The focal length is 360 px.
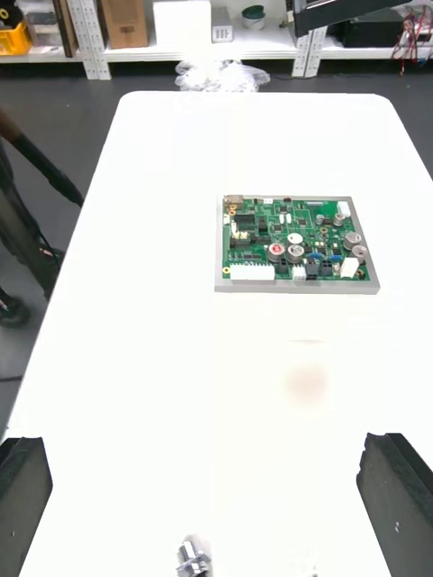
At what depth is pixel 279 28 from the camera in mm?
2588

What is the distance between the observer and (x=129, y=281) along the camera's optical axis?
1.995ft

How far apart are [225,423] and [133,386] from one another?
0.140 meters

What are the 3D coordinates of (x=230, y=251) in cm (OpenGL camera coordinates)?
(2.2, 4.7, -46.1)

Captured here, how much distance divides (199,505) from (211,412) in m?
0.110

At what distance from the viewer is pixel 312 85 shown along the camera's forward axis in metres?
2.345

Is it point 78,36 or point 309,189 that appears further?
point 78,36

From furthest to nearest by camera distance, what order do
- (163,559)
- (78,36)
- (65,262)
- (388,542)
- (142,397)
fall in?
(78,36) > (65,262) > (142,397) > (163,559) > (388,542)

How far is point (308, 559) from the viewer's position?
1.272 feet

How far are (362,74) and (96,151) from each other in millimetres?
1914

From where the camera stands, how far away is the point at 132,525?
405mm

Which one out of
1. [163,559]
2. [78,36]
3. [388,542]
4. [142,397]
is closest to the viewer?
[388,542]

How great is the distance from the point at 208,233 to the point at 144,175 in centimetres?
22.6

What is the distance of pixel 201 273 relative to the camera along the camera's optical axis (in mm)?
621

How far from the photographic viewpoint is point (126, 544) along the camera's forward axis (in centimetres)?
39.4

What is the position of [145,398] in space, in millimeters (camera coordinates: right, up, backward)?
(-94, -154, -491)

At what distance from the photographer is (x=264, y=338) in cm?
54.7

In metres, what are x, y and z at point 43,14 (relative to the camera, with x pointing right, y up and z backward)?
(-1.037, 1.669, -2.140)

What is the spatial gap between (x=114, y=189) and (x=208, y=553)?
64.9 centimetres

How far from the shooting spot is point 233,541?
1.302ft

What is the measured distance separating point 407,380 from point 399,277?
193 millimetres

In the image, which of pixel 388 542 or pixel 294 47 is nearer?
pixel 388 542
